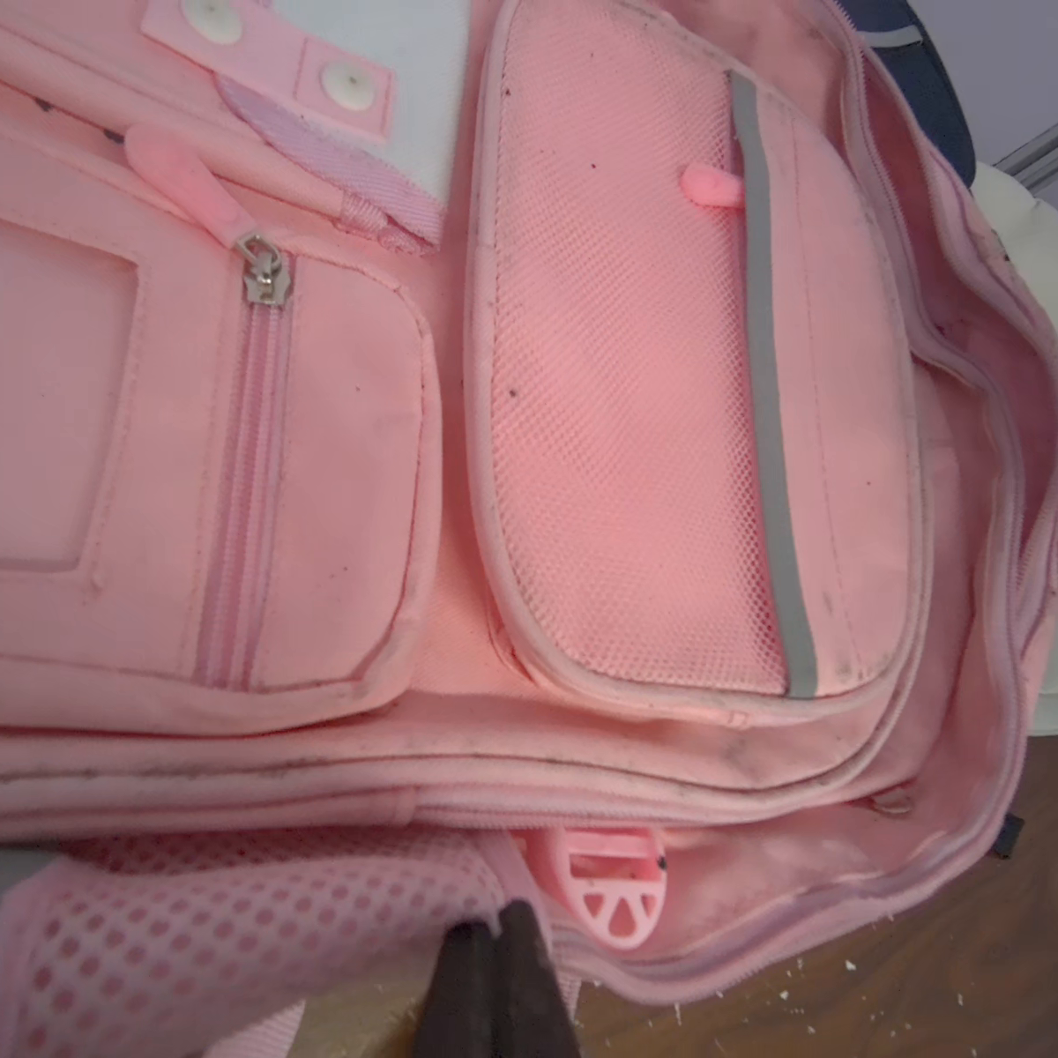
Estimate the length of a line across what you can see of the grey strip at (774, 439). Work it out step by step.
Real size ≈ 20.1 cm
Opposite edges: (739, 74), (800, 698)
Apparent size = sqrt((800 - 739)^2 + (698 - 74)^2) = 627 px
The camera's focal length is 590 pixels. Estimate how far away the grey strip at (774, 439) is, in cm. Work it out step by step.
Distance from the camera = focal length * real size / apparent size = 590 * 20.1 / 627 = 18.9 cm
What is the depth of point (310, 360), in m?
0.121
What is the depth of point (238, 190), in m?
0.129
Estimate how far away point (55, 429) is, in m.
0.101
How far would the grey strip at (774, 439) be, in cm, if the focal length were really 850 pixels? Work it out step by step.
Distance from the camera = focal length * real size / apparent size = 850 * 20.1 / 627 = 27.2 cm
